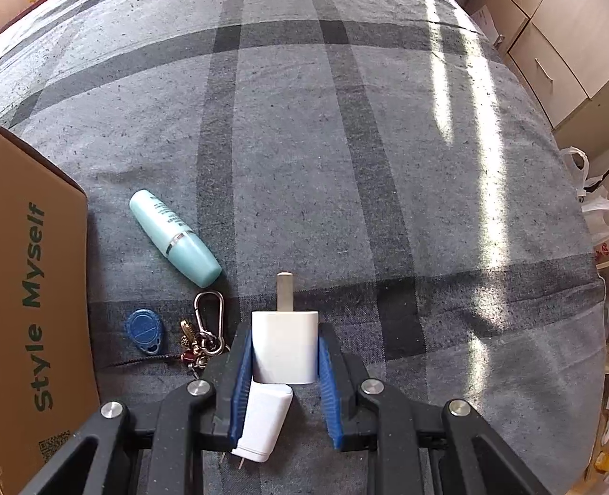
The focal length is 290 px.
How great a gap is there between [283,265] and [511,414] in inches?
8.33

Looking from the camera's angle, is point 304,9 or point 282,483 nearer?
point 282,483

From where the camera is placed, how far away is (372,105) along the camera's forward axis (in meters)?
0.228

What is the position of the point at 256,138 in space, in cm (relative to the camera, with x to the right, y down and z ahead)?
(-3.6, -8.4, 21.4)

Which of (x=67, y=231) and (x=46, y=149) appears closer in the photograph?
(x=67, y=231)

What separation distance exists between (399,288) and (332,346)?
10.1cm

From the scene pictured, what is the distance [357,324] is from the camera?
0.180 meters

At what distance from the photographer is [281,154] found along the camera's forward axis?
0.692 ft

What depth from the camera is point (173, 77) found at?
0.768 ft

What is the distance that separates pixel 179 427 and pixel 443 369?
0.173 metres

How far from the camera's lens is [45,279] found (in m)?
0.129

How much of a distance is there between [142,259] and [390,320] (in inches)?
7.00

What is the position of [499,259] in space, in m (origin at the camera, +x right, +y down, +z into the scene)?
(0.151, 0.008, 0.190)

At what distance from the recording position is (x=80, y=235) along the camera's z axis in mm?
175

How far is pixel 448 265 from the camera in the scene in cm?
19.0

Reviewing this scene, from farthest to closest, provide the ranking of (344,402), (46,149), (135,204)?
1. (46,149)
2. (135,204)
3. (344,402)

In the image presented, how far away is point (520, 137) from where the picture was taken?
0.220 meters
